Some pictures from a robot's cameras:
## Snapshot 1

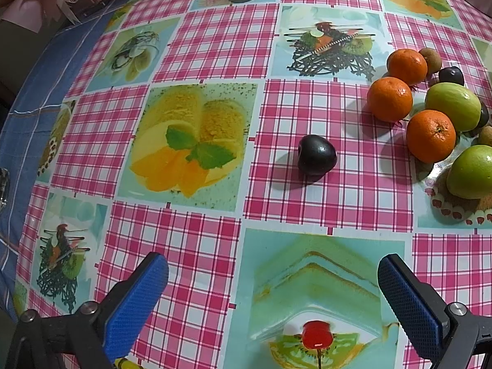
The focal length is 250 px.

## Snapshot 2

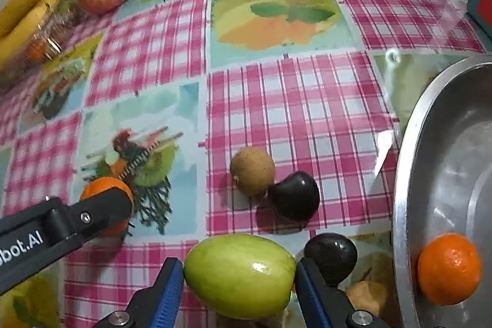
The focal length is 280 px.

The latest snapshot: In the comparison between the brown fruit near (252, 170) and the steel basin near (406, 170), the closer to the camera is the steel basin.
